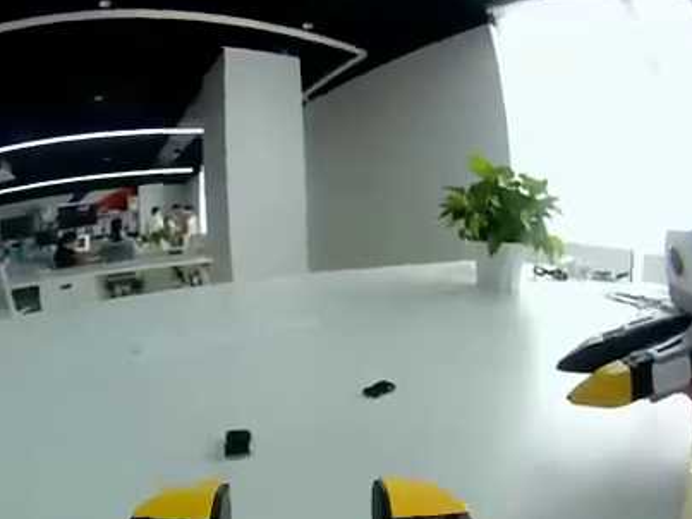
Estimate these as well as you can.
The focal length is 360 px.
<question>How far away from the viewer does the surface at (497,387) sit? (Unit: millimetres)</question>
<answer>About 348 millimetres from the camera.</answer>
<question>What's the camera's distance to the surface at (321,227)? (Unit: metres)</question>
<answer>3.760 metres from the camera.</answer>
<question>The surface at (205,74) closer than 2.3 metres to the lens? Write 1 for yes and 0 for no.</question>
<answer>0</answer>
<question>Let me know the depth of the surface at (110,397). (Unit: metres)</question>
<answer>Its depth is about 0.306 metres.</answer>
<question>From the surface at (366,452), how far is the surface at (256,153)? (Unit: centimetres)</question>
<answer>Close to 274.2 centimetres.</answer>
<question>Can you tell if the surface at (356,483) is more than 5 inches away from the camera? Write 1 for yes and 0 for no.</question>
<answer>1</answer>
